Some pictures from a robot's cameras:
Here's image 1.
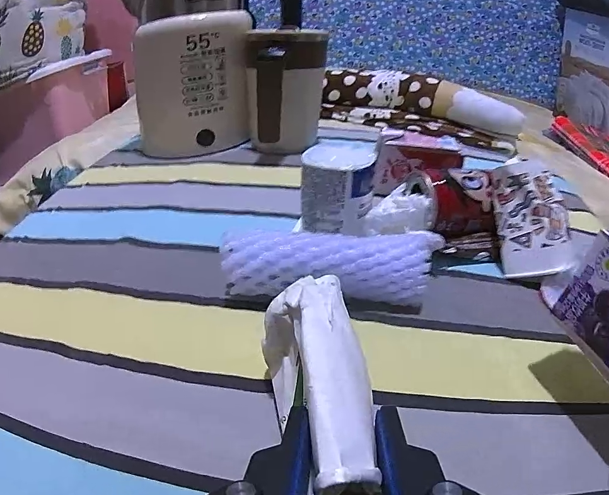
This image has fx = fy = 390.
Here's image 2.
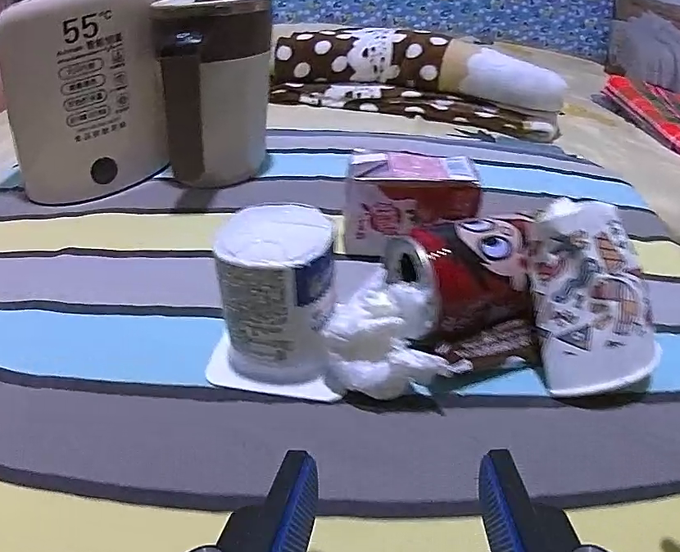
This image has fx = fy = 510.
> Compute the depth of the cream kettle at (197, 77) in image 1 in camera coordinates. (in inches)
around 14.3 inches
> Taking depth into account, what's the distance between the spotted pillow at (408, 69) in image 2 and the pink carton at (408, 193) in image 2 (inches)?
around 20.7 inches
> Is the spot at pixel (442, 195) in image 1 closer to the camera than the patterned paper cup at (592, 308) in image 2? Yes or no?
no
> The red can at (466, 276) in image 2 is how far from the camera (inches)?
around 8.0 inches
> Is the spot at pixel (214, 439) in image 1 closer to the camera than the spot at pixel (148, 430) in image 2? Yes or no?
yes
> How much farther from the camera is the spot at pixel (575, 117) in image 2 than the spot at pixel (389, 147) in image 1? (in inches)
20.4 inches
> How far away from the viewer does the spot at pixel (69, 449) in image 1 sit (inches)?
around 5.0 inches
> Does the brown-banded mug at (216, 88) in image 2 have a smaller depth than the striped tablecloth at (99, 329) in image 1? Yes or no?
no
